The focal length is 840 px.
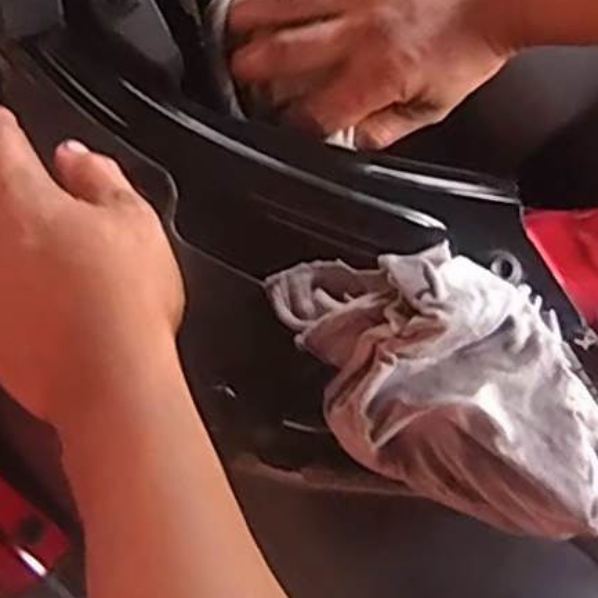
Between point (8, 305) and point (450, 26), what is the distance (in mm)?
244

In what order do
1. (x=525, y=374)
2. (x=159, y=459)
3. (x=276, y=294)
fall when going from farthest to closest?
1. (x=276, y=294)
2. (x=525, y=374)
3. (x=159, y=459)

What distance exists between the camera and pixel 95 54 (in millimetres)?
428

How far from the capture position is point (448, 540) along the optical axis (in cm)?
39.1

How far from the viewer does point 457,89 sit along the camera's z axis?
42.6 centimetres

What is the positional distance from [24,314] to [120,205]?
0.198 feet

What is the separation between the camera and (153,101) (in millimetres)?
418

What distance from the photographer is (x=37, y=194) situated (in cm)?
34.4

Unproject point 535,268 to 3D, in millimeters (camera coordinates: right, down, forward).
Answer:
(107, -14, 382)

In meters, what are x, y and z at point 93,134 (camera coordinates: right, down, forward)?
(-0.102, -0.082, 0.414)

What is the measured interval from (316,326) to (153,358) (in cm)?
7.1

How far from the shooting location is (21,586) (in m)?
0.381

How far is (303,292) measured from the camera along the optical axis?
0.379 m

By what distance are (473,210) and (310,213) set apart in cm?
7.6

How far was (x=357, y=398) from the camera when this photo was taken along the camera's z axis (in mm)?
343

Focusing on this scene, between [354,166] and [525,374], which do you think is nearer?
[525,374]

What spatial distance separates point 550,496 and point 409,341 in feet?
0.254

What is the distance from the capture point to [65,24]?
0.433 meters

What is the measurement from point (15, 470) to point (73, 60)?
205 millimetres

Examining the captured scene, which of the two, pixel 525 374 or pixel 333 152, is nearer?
pixel 525 374

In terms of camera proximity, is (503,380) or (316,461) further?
(316,461)

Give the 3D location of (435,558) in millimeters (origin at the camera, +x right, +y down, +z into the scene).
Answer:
(62, 117, 390)

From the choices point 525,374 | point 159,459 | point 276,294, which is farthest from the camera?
point 276,294
